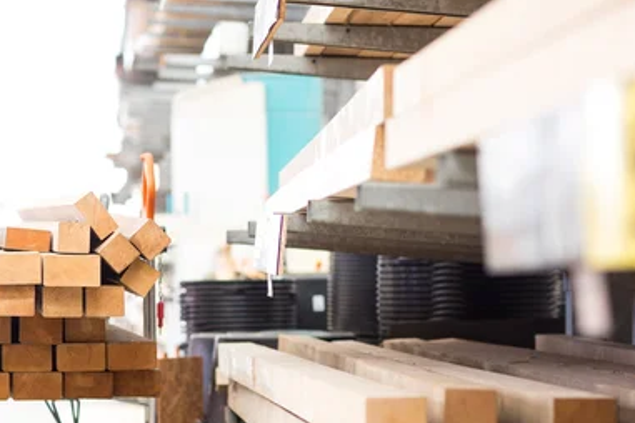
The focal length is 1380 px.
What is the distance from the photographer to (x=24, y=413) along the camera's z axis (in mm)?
11309

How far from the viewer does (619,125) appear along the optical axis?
4.70ft

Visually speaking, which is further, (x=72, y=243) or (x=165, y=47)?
(x=165, y=47)

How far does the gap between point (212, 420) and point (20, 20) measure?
13.6m

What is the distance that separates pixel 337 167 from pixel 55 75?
17441 mm

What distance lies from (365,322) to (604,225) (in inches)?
256

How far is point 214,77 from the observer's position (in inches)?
517

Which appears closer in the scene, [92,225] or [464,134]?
[464,134]

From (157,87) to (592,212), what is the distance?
41.9 feet

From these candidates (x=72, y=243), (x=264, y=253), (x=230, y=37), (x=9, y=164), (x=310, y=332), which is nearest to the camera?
(x=264, y=253)

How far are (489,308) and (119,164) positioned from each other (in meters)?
14.2

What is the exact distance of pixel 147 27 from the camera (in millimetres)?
11189

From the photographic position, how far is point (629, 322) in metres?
6.28

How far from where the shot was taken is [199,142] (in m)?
13.5

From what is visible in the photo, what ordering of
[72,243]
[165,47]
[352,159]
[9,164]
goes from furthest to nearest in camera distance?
[9,164] → [165,47] → [72,243] → [352,159]

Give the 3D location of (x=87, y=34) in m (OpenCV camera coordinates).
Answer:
(-3.31, -2.55, 20.02)

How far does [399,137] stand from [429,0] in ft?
7.05

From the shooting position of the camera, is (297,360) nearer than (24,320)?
Yes

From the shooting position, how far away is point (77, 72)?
784 inches

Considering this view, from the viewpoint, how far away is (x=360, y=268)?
7.91m

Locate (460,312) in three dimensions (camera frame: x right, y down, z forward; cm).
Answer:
(75, 53, 719)

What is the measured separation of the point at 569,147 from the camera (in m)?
1.50

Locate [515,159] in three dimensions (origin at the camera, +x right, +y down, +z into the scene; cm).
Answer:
(24, -6, 166)
